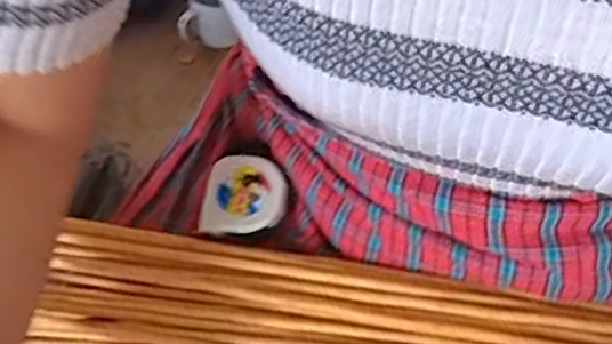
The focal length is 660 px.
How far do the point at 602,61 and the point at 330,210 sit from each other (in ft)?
0.688

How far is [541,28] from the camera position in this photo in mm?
210

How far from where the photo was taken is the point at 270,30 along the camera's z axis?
24.9 cm

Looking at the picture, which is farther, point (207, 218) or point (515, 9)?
point (207, 218)

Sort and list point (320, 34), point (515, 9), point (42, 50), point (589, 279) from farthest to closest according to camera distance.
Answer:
point (589, 279) > point (42, 50) > point (320, 34) > point (515, 9)

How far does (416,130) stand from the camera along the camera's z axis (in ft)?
0.843

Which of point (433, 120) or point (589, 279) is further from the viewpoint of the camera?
point (589, 279)

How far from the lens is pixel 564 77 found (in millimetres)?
217

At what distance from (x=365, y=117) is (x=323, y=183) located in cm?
14.1

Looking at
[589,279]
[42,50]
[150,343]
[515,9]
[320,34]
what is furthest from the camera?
[150,343]

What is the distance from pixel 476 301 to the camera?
37.2 cm

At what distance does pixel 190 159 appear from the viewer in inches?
17.75

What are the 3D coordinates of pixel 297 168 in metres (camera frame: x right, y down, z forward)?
(-0.005, -0.002, 0.407)

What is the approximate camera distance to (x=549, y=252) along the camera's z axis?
0.338 m

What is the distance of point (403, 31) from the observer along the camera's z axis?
0.740ft

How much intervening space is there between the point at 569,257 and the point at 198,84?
0.753m

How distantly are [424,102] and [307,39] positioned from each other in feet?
0.158

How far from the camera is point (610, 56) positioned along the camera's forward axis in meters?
0.207

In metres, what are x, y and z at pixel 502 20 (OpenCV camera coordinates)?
(0.063, -0.049, 0.213)

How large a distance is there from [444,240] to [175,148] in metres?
0.217

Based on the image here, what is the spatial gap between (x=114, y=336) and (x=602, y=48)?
29.5cm

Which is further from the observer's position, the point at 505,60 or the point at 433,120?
the point at 433,120

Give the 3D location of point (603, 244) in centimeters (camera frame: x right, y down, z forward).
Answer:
(15.0, 3.6, 33.4)
